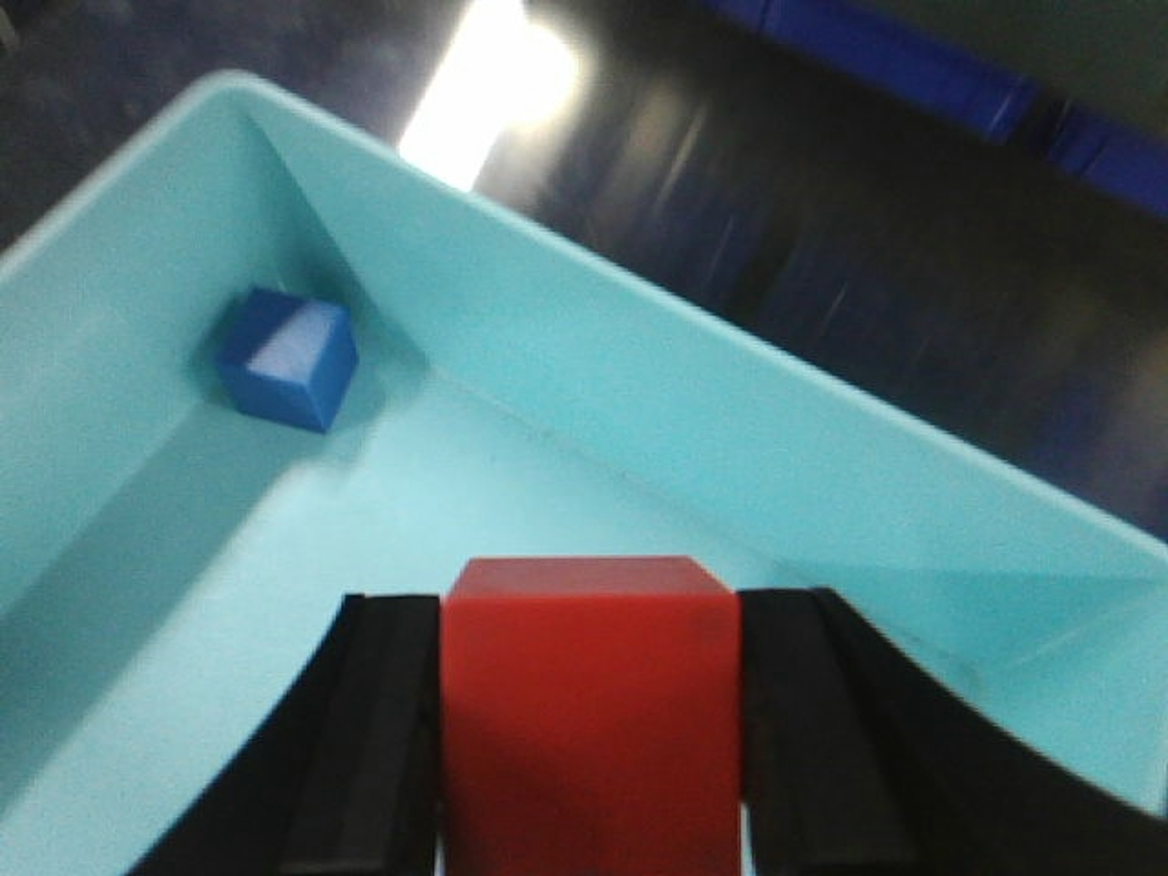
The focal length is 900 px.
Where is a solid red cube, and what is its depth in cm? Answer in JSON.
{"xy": [590, 670], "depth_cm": 10.1}
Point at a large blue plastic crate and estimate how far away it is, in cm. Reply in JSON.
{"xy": [544, 406], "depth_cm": 33.6}
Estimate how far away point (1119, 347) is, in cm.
40.6
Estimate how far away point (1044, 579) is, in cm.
27.0
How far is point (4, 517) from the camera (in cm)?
28.0
